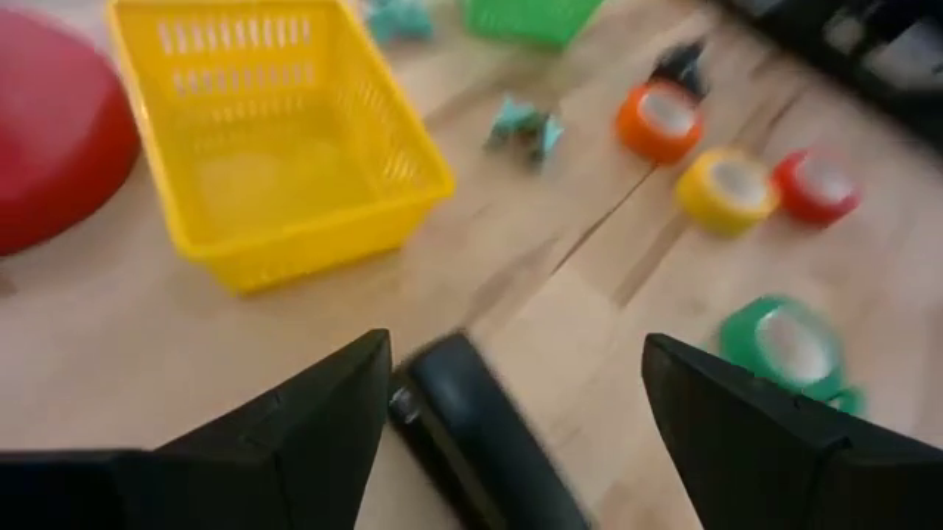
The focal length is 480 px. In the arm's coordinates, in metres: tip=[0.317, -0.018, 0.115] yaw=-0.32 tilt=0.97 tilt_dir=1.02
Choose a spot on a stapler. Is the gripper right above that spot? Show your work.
Stapler: pixel (472, 427)
Where the gripper would land: (442, 429)
Offset right in the picture ≈ 0.010 m
Offset up in the picture ≈ 0.001 m
Picture right, in the arm's axes = (cos(yaw), sin(yaw)) = (cos(-0.32), sin(-0.32)) = (0.949, -0.315)
Picture up, in the arm's axes = (-sin(yaw), cos(yaw)) = (0.315, 0.949)
Move = offset right × picture right + offset up × picture up = 0.010 × (0.949, -0.315) + 0.001 × (0.315, 0.949) = (0.010, -0.002) m
Goal = tip + move = (0.317, -0.018) + (0.010, -0.002) = (0.327, -0.020) m
Distance to move = √(0.010² + (-0.002)²) = 0.010 m
Lined up (within 0.02 m)? 0.010 < 0.02, so yes
